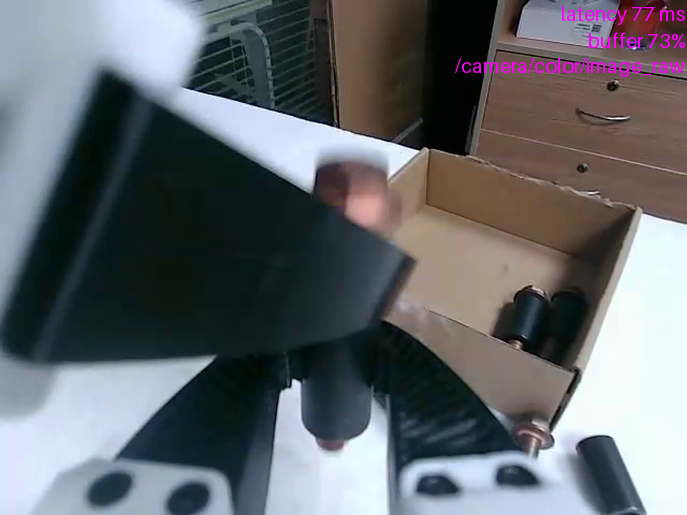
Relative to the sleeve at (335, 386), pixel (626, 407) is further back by 5.3 inches.
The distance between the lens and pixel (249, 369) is 4.4 inches.
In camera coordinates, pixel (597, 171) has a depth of 43.8 inches.
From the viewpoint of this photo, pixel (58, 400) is 10.4 inches away.
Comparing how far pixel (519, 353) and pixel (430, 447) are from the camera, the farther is pixel (519, 353).
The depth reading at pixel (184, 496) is 2.9 inches.
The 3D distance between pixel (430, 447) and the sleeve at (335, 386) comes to 1.8 inches.
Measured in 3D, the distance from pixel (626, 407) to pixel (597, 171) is 38.7 inches.
